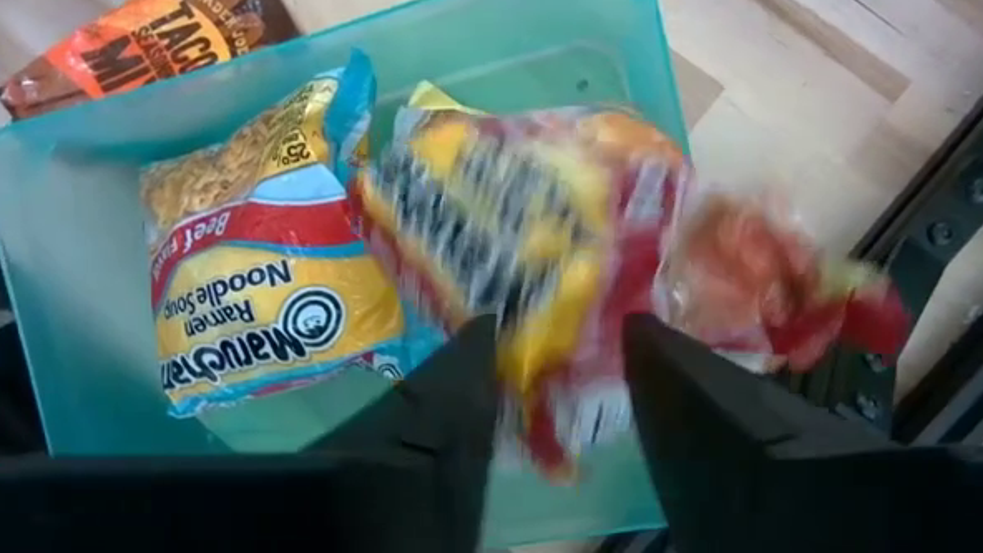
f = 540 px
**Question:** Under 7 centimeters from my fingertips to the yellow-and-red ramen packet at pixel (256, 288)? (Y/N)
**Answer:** N

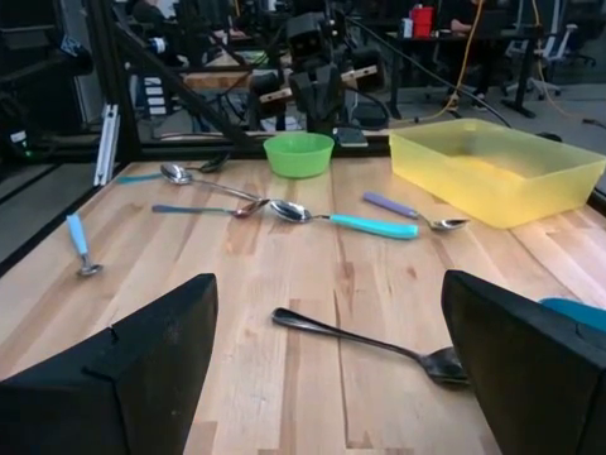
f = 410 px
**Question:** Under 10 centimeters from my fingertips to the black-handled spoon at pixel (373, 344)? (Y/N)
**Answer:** N

